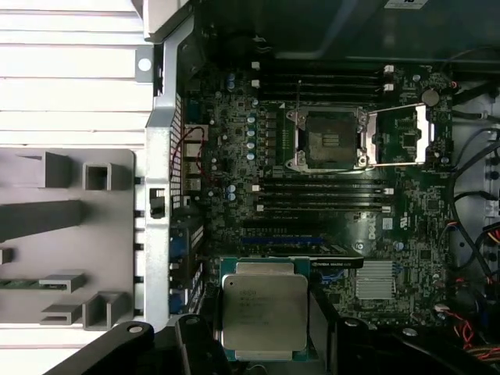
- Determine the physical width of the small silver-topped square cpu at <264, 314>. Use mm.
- about 41 mm
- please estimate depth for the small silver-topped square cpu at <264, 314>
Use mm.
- about 153 mm
